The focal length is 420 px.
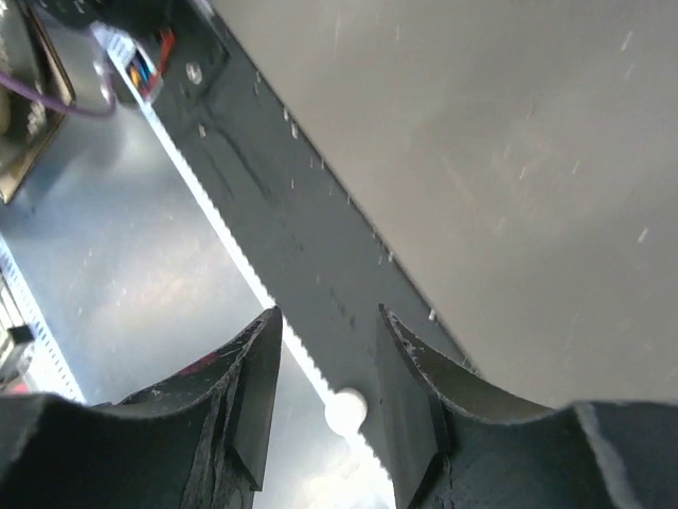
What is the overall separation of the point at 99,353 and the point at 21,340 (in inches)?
5.96

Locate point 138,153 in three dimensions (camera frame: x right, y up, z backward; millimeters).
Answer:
(-213, 111, -437)

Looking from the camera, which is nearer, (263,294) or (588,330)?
(588,330)

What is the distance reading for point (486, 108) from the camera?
0.275m

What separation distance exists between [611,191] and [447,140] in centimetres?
10.7

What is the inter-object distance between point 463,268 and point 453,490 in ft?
0.811

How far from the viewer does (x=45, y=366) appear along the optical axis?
1.902 ft

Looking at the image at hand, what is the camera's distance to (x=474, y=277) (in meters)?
0.292

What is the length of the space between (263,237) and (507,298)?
0.208 m

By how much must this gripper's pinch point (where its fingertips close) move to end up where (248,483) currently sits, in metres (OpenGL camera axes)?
(-0.016, -0.028, 0.061)

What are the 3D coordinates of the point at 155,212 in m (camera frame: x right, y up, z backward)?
(-0.193, 0.048, -0.435)

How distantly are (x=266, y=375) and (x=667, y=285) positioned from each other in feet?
0.815

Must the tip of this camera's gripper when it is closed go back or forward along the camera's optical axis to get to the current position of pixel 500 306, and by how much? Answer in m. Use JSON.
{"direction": "forward", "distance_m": 0.137}

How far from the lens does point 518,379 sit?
0.286m

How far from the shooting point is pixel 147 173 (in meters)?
0.434

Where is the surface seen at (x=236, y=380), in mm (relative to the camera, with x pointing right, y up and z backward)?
(-21, -25, -83)

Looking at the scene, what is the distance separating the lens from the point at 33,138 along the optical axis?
482 mm

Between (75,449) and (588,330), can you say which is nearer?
(75,449)

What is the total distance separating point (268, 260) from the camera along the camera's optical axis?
370 millimetres

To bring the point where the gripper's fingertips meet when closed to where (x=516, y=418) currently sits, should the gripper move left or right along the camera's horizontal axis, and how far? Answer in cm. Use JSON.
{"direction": "right", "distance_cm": 2.9}

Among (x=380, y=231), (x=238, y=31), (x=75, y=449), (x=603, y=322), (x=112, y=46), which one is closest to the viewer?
(x=75, y=449)

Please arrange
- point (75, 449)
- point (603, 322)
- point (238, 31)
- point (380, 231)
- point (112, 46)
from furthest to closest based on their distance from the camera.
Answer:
1. point (112, 46)
2. point (238, 31)
3. point (380, 231)
4. point (603, 322)
5. point (75, 449)

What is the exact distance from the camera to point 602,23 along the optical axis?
240 millimetres

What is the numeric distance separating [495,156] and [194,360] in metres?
0.346

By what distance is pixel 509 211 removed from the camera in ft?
0.906

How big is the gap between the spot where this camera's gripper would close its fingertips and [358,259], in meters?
0.184
